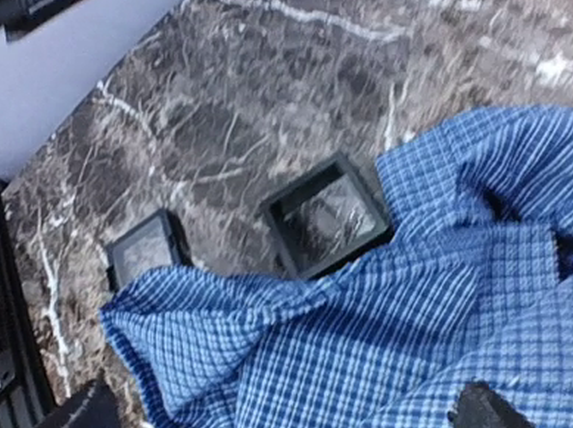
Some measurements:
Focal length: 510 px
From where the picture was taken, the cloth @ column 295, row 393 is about 20.7 centimetres away.
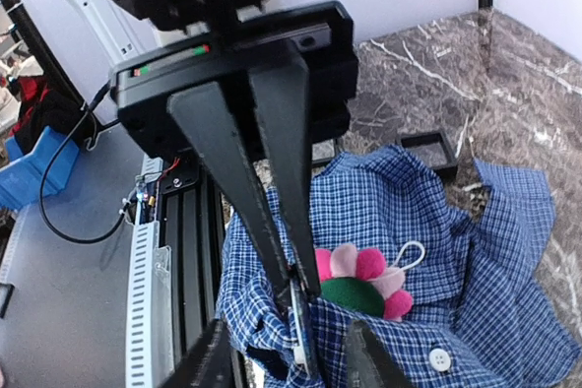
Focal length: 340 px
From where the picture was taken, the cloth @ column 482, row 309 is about 25.4 centimetres away.
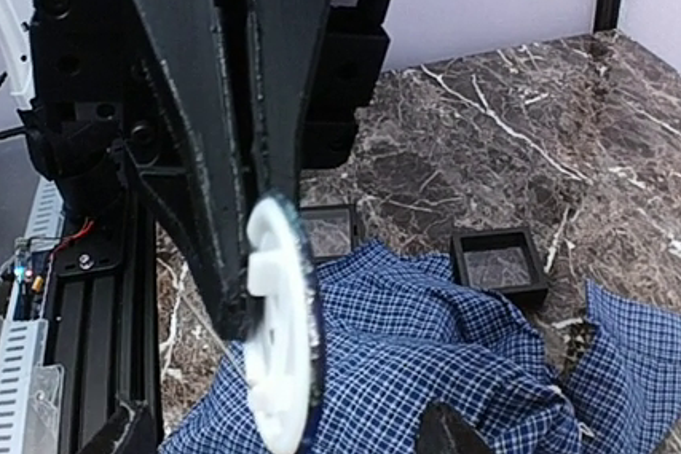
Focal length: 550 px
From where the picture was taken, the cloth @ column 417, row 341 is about 26.5 centimetres away.
